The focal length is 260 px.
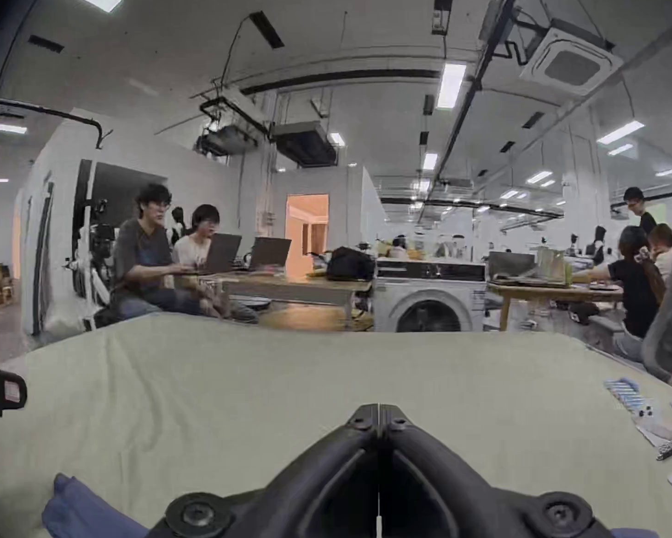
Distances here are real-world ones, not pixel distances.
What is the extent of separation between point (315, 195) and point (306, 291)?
18.289 ft

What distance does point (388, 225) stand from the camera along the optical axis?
316.56 inches

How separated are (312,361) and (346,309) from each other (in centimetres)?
69.3

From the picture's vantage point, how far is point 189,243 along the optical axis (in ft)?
5.85

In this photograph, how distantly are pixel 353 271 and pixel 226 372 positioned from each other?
2.679ft

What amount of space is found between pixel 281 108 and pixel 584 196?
24.795ft

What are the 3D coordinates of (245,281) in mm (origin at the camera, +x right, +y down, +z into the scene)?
(-443, 55, 1232)

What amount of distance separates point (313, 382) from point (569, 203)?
7.04m

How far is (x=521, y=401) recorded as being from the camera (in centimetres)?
39.8

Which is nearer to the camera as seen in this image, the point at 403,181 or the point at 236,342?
the point at 236,342

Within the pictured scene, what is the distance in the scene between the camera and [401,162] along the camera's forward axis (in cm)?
770.7

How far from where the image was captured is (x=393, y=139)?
24.016 feet

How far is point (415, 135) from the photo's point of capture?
706.1cm

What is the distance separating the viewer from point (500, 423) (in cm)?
34.1

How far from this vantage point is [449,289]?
1.23 m

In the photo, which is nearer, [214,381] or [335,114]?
[214,381]

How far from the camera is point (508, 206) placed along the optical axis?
23.178 ft

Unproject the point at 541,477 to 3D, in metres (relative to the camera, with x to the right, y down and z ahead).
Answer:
(0.268, 0.281, 0.195)

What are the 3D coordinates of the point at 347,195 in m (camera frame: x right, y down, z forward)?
(0.243, -1.793, 6.258)

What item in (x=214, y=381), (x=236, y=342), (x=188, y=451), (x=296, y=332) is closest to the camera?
(x=188, y=451)

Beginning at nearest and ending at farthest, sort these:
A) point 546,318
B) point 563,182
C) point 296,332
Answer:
point 296,332
point 546,318
point 563,182

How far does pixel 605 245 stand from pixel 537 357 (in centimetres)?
376.1

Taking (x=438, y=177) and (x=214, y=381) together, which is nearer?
(x=214, y=381)
